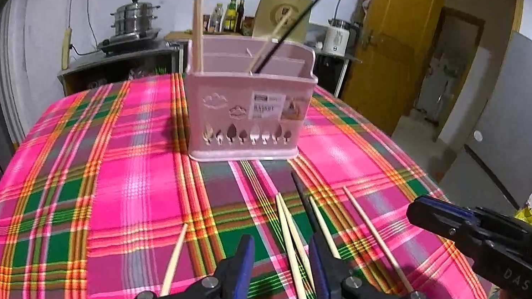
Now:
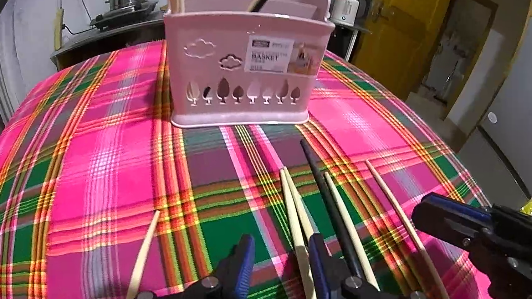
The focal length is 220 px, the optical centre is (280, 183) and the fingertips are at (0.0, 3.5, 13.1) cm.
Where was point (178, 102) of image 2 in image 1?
[196, 141]
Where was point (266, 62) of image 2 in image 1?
[264, 112]
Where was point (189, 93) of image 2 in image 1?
[205, 134]
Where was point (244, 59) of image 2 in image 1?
[248, 110]
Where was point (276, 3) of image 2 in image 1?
[272, 61]
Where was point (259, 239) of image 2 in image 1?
[260, 245]
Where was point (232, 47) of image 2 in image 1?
[239, 100]
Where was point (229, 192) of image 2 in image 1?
[238, 211]
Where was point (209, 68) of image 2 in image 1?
[221, 116]
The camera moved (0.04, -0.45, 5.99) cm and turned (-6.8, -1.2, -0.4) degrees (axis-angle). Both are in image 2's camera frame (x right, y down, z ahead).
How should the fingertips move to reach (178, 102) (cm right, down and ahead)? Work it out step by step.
Same point in image 1: (196, 141)
Lens distortion: too large to triangulate
Depth by eye: about 17.7 cm
Right of the camera: about -9.4 cm
Down from the camera: about -7.5 cm
Offset = (right, down, depth) - fingertips = (-9.4, -7.5, 17.7) - (0.0, 3.5, 13.1) = (-9.4, -11.0, 4.6) cm
If I closed now, would that point be between the fingertips? no
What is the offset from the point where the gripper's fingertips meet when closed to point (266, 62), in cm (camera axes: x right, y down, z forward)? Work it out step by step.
Same point in image 1: (264, 112)
Lens distortion: too large to triangulate
Depth by eye: about 16.6 cm
Right of the camera: about -1.2 cm
Down from the camera: about -10.3 cm
Offset = (right, down, depth) - fingertips = (-1.2, -10.3, 16.6) - (0.0, 3.5, 13.1) = (-1.2, -13.8, 3.5) cm
If I closed now, would that point be between the fingertips? no
